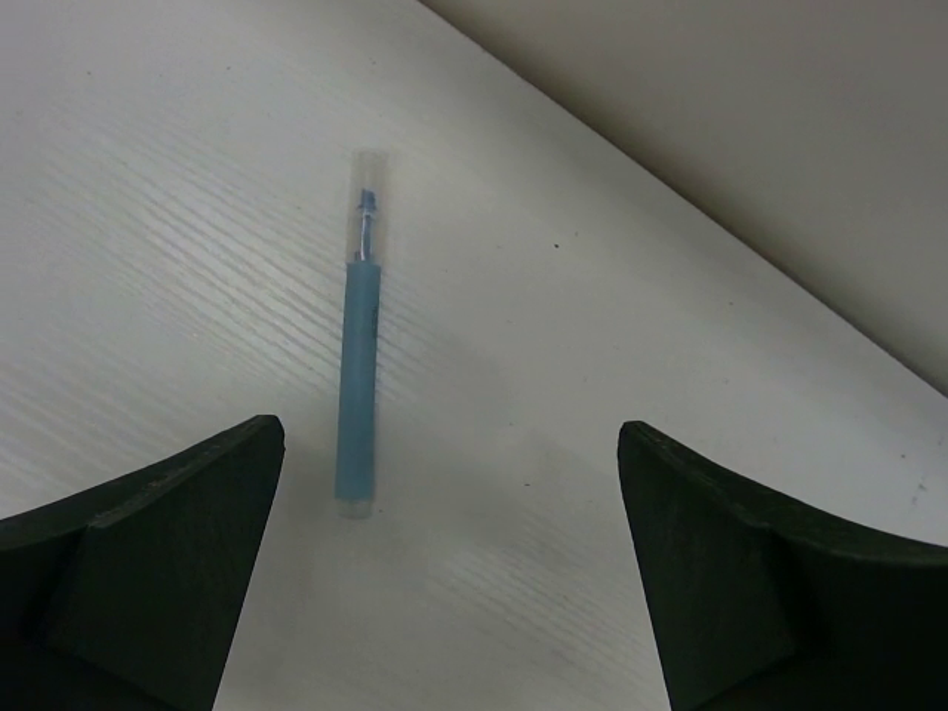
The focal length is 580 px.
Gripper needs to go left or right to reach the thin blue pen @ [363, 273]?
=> Left
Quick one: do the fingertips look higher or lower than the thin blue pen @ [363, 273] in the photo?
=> Lower
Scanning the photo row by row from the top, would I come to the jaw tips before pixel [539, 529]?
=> Yes
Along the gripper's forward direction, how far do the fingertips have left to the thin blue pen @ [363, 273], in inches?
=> Approximately 2.4in
